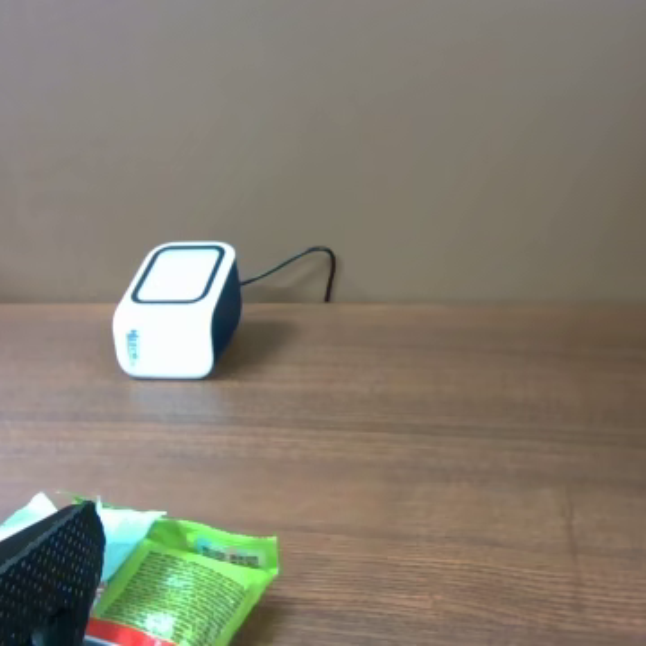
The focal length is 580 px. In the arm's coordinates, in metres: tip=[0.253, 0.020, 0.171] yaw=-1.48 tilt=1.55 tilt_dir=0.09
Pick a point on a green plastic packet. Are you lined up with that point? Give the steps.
Green plastic packet: pixel (182, 593)
Going straight down, the gripper lands: below the picture
Error right in the picture ≈ -0.096 m
Error up in the picture ≈ 0.111 m
Picture right, in the arm's axes = (cos(yaw), sin(yaw)) = (cos(-1.48), sin(-1.48)) = (0.091, -0.996)
Picture up, in the arm's axes = (-sin(yaw), cos(yaw)) = (0.996, 0.091)
Move = error right * picture right + error up * picture up = -0.096 * (0.091, -0.996) + 0.111 * (0.996, 0.091) = (0.102, 0.106) m
Goal = tip + move = (0.253, 0.020) + (0.102, 0.106) = (0.355, 0.126) m
Length of the move = sqrt(0.102^2 + 0.106^2) = 0.147 m
Lined up (within 0.02 m)? 0.147 >= 0.02, so no
